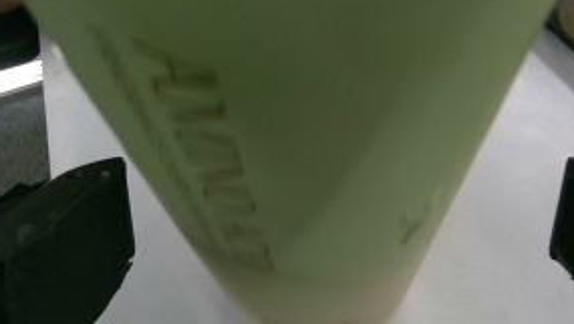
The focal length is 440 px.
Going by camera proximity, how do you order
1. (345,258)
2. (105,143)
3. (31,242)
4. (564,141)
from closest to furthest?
(31,242) < (345,258) < (564,141) < (105,143)

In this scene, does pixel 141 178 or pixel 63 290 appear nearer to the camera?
pixel 63 290

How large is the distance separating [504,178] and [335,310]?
0.142m

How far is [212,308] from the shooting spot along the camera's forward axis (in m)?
0.194

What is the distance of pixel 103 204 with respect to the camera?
3.16 inches

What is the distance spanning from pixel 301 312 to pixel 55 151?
0.196 m

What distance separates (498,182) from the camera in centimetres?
21.4

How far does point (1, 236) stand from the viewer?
2.51 inches

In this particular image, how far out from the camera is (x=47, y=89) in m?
0.277

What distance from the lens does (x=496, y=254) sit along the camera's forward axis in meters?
0.195

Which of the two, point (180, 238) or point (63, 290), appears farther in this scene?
point (180, 238)

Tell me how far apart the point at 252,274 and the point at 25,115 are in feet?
4.394

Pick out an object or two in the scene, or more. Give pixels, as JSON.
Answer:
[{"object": "green bottle", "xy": [278, 107]}]

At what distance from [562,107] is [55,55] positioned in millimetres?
314

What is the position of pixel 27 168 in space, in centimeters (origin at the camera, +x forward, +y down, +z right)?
(110.3, 1.4, -64.3)

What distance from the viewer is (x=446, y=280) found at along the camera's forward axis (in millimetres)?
191

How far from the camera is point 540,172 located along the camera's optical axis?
21.5 centimetres

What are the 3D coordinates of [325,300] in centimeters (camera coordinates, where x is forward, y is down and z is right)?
(10.6, 3.3, 0.9)
